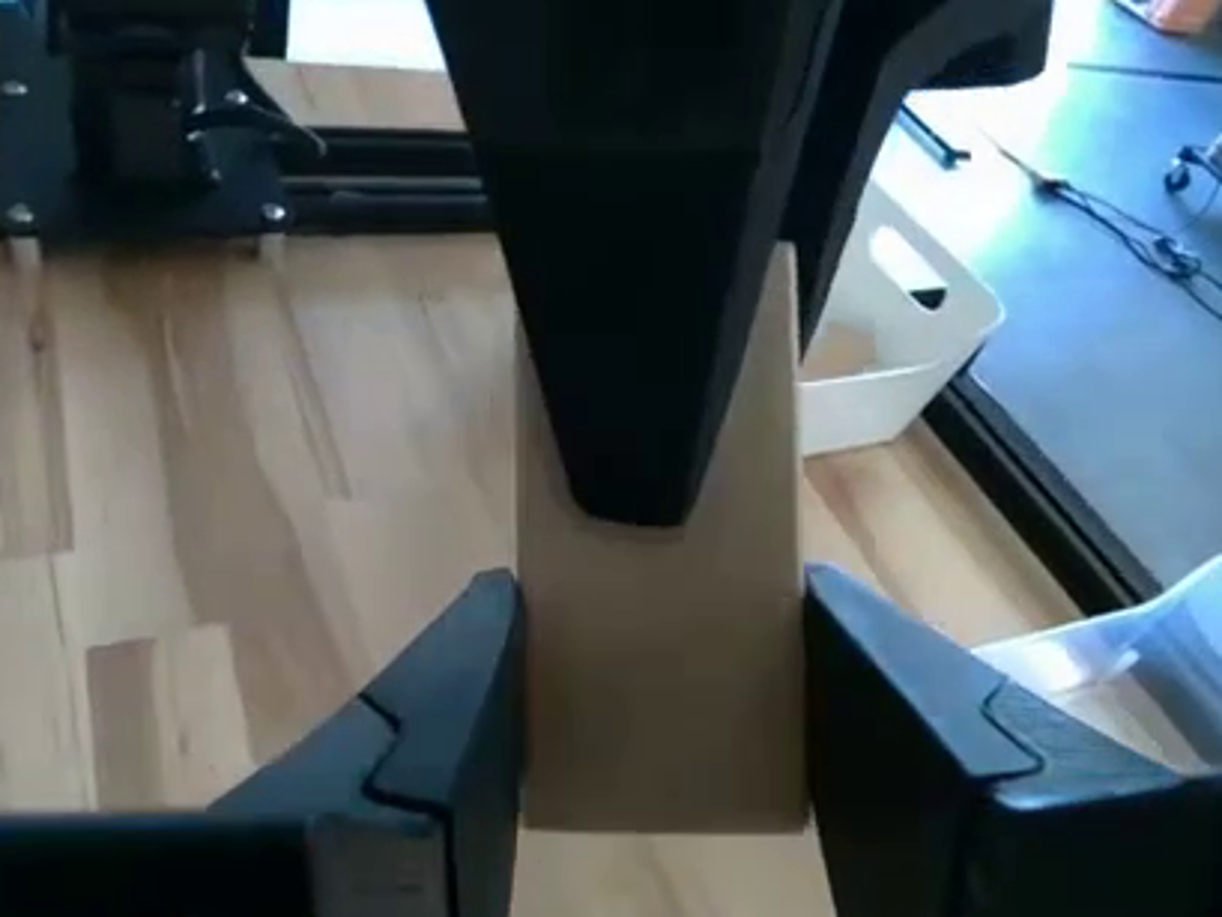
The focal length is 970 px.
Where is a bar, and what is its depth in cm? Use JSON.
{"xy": [661, 664], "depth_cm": 10.7}
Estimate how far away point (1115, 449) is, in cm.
215.4
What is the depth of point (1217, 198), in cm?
340.2
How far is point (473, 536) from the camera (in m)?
0.390
